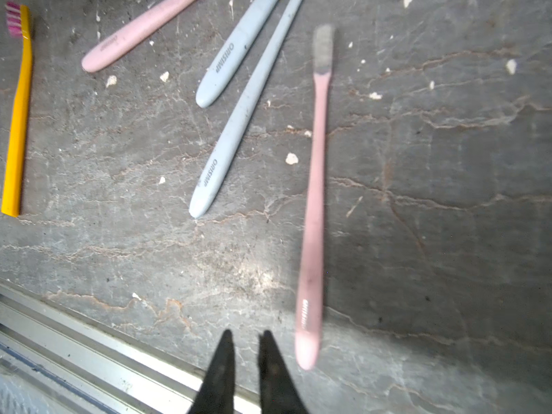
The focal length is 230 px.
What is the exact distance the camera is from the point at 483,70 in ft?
0.42

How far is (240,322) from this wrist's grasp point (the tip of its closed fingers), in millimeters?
70

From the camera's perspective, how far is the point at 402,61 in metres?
0.14

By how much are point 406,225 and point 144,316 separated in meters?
0.20

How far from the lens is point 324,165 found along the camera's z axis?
0.14 metres

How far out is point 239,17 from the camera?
153 millimetres

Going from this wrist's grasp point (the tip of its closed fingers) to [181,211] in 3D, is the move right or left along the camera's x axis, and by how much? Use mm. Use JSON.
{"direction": "left", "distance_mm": 61}

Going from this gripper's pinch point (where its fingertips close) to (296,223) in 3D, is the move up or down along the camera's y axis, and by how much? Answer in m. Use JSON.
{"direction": "up", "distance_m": 0.041}

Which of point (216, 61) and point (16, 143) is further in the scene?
point (16, 143)

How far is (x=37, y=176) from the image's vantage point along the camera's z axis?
0.20 m

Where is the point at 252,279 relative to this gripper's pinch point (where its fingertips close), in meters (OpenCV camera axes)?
(-0.007, -0.005, 0.062)

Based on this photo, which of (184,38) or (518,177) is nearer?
(518,177)

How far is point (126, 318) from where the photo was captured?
0.587 feet

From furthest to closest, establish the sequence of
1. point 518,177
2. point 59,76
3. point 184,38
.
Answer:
point 59,76 → point 184,38 → point 518,177

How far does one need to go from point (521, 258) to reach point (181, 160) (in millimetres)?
201

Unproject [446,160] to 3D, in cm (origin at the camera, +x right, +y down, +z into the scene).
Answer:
(8.9, -2.3, 13.4)

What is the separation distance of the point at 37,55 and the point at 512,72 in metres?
0.35

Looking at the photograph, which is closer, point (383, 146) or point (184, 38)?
point (383, 146)

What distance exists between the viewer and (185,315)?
16.8 cm

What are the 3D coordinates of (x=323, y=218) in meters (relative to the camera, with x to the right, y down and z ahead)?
(0.028, 0.007, 0.146)

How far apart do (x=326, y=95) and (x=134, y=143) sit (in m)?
0.15

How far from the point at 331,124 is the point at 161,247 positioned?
0.475 feet

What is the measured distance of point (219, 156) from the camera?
15.0 centimetres

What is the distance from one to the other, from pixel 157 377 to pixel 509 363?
0.730 ft

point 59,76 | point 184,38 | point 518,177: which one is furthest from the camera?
point 59,76

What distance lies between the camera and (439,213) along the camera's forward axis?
0.14 m

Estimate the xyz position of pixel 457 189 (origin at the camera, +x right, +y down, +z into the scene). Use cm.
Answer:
(9.4, -0.9, 13.3)
